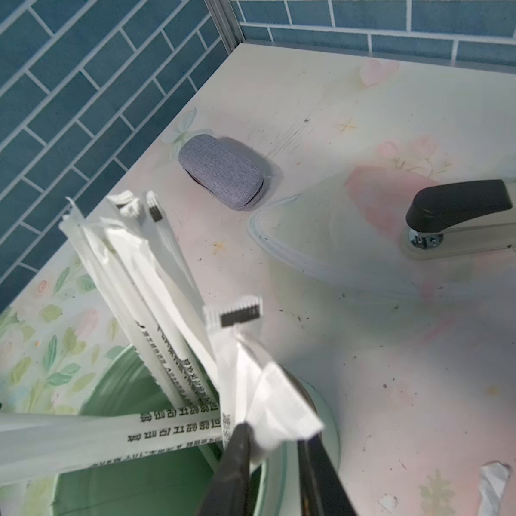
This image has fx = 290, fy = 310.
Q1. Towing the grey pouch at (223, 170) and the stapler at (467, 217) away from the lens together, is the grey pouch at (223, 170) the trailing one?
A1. No

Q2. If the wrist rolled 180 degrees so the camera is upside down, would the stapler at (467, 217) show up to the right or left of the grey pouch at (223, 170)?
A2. Left

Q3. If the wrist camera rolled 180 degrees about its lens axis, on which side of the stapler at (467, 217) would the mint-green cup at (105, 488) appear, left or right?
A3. Right

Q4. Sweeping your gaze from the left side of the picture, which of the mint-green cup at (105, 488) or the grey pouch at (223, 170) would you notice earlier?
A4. The mint-green cup

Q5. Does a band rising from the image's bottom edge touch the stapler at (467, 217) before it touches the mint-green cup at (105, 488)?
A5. No

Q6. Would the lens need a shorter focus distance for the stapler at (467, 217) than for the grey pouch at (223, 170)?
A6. Yes

